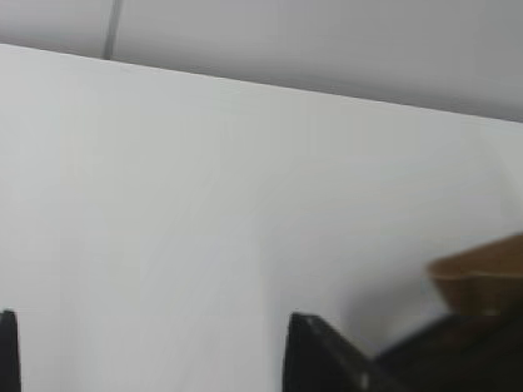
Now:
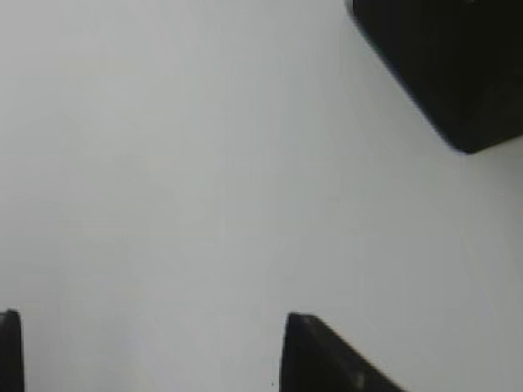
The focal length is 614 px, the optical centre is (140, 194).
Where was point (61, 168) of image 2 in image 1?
out of view
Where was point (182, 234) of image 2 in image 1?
out of view
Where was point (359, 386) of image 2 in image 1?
on the gripper
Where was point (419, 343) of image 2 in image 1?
out of view
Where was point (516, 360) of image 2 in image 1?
out of view
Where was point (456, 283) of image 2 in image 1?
out of view
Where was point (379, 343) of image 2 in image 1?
out of view
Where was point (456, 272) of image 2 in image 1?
out of view
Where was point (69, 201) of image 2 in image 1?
out of view
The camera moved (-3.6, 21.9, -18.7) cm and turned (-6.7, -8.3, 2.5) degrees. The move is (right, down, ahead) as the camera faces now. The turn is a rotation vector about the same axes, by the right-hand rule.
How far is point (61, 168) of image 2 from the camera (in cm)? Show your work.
Same point in image 1: out of view, so can't triangulate
Depth by eye: about 39.3 cm
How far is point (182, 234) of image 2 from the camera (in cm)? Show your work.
Same point in image 1: out of view, so can't triangulate
Depth by eye: about 37.8 cm
